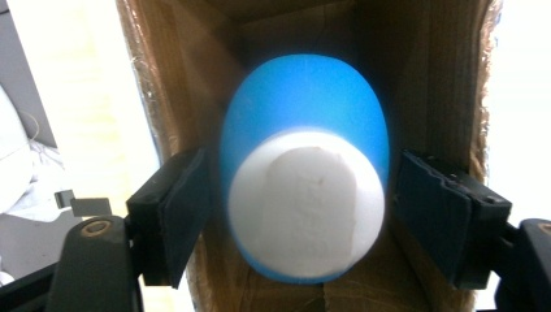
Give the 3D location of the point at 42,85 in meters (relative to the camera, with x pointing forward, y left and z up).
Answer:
(0.268, 0.223, 0.068)

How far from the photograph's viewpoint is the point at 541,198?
243mm

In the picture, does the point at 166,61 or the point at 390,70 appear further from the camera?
the point at 390,70

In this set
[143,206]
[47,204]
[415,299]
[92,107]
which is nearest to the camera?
[143,206]

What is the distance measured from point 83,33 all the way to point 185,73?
213 mm

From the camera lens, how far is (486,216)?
62 mm

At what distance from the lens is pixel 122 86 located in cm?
25.3

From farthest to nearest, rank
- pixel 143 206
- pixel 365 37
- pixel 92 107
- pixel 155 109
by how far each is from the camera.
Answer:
pixel 92 107 > pixel 365 37 > pixel 155 109 > pixel 143 206

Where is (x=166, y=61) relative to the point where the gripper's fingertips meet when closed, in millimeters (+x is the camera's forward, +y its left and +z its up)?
(-21, 46, 37)

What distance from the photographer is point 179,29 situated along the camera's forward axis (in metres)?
0.10

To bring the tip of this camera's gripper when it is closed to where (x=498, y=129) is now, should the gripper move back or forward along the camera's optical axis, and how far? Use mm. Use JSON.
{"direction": "forward", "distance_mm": 118}

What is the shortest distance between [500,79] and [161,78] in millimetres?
256

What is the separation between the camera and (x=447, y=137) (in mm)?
81

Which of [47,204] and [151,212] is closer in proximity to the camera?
[151,212]

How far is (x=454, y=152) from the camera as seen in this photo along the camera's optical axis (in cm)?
7.8

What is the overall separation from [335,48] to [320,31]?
0.02m

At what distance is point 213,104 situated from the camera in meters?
0.13

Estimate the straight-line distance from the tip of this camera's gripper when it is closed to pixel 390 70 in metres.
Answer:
0.08

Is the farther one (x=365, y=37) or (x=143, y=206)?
(x=365, y=37)

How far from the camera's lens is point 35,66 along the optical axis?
10.36 inches

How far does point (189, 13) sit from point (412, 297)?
0.511ft

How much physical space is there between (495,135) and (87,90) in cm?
36.4

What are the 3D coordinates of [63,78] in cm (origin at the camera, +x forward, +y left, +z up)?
(26.3, 19.9, 7.3)

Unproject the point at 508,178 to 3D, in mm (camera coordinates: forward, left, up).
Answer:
(241, -203, -20)

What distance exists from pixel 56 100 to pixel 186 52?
0.788 ft

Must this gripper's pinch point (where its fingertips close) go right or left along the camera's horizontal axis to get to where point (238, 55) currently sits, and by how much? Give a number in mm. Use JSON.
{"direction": "left", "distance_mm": 36}

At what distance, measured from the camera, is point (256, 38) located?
0.738ft
